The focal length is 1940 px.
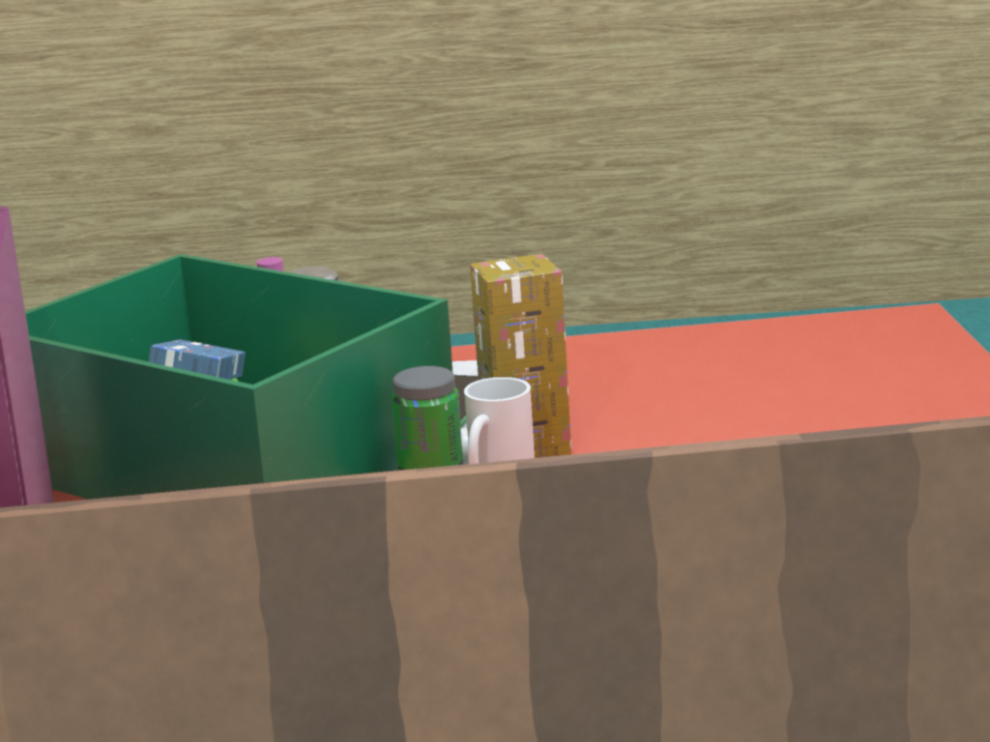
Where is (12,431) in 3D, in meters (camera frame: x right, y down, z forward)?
(-0.417, 0.052, 1.677)

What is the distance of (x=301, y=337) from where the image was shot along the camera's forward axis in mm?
2198

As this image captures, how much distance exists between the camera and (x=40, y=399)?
2.041 m

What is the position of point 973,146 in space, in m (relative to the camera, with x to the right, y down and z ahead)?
(1.133, -0.533, 4.601)

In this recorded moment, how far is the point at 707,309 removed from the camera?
15.488 ft

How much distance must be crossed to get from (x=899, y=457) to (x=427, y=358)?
0.613m

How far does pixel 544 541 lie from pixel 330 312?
0.645m

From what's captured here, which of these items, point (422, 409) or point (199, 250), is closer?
point (422, 409)

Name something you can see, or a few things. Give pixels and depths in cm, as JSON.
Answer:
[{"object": "box", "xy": [199, 358], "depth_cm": 206.0}, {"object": "jar", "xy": [426, 418], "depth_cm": 193.7}]

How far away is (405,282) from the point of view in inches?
184.07

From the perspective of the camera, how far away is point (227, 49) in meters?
4.472

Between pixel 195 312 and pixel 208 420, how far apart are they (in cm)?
42.7

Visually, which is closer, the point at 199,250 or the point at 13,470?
the point at 13,470

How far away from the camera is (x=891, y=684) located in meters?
1.663

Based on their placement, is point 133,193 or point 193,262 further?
point 133,193

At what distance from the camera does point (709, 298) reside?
4.711 metres

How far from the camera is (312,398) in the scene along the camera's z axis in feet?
6.255

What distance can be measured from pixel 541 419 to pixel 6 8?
109.71 inches
